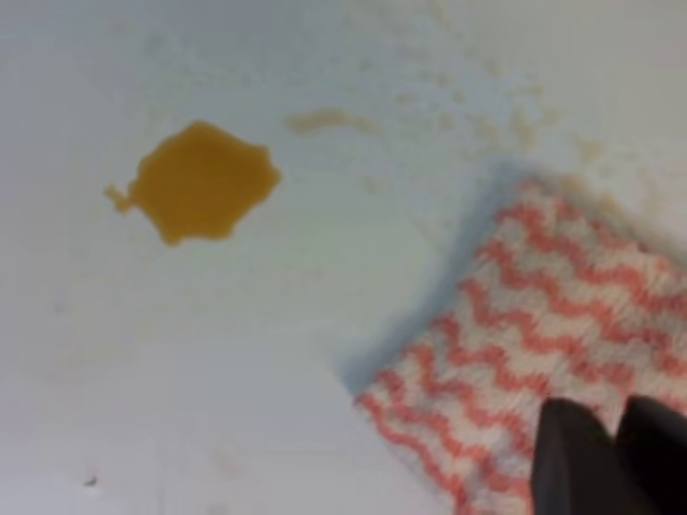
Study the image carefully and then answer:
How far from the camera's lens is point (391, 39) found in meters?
0.26

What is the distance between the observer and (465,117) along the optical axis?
0.25m

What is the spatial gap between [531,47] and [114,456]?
279 mm

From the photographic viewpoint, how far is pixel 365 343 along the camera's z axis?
0.796 feet

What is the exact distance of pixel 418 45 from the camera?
258 mm

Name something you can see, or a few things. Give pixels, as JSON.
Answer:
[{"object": "rag", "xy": [536, 333]}, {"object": "coffee stains", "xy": [202, 179]}]

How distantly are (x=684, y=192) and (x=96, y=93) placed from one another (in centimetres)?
29.7

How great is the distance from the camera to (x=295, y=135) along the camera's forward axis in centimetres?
26.7

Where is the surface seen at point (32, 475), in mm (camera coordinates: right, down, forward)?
(-158, 119, 272)

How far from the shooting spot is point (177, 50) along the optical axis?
291 millimetres

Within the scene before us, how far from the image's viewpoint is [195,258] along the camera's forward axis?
0.27 metres

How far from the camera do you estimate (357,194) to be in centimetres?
25.4

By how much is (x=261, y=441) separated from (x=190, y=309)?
0.242 feet

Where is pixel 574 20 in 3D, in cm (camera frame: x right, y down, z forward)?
(10.5, -10.1, 24.2)

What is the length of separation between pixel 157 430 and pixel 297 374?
0.08 m
